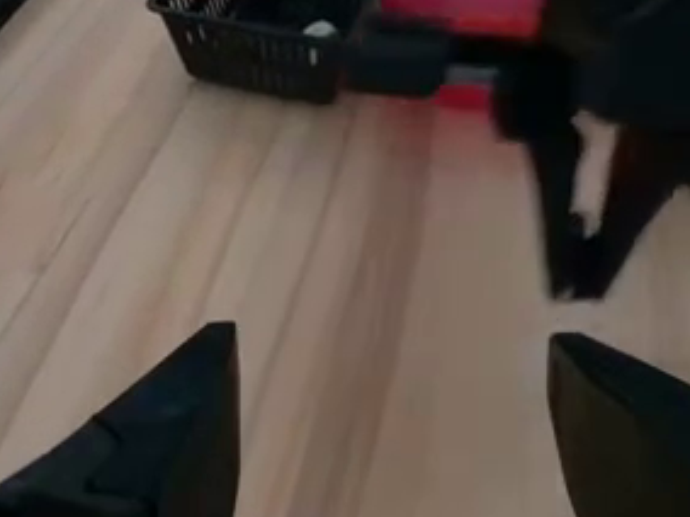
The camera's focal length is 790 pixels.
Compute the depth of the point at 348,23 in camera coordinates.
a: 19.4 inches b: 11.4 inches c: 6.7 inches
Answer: a: 19.4 inches
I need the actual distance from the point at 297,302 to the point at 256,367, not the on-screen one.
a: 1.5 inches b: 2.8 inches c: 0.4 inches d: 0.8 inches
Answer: a: 1.5 inches
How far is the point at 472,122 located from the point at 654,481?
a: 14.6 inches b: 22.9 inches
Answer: a: 14.6 inches
